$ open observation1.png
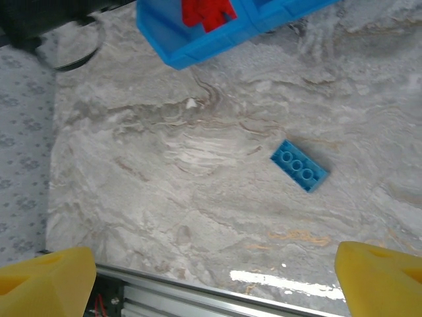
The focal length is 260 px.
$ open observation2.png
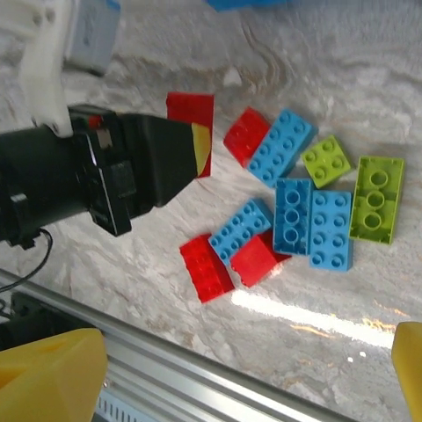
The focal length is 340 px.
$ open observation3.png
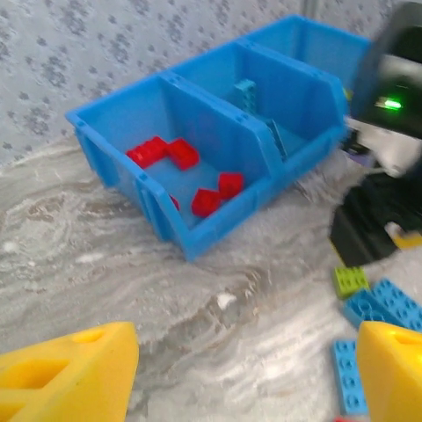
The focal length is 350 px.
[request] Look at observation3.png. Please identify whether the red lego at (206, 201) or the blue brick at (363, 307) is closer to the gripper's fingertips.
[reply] The blue brick
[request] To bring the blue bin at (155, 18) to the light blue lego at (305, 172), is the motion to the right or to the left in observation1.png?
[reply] Right
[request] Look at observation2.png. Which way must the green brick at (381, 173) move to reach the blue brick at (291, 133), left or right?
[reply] Left
